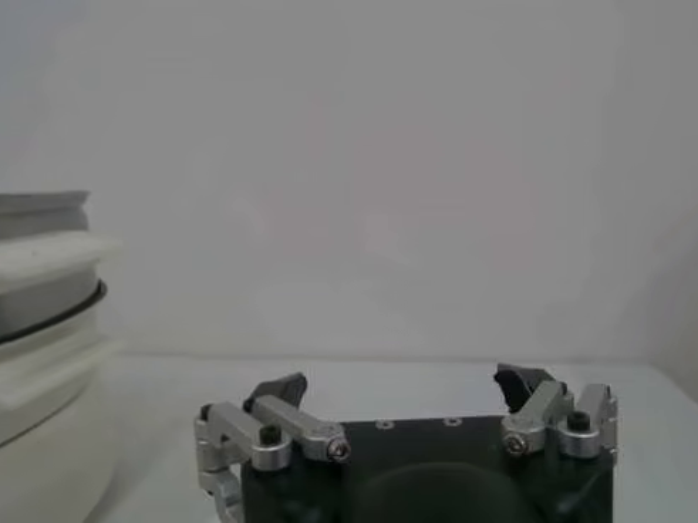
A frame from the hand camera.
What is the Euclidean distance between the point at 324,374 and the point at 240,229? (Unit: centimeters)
roughly 20.1 cm
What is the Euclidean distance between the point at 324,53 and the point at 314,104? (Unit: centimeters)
roughly 5.4 cm
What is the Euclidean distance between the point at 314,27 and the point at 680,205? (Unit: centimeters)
roughly 43.9 cm
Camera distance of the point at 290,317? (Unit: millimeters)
roughly 593 mm
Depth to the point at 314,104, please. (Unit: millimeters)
roughly 528 mm
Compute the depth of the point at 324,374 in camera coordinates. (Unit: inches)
roughly 21.8 in
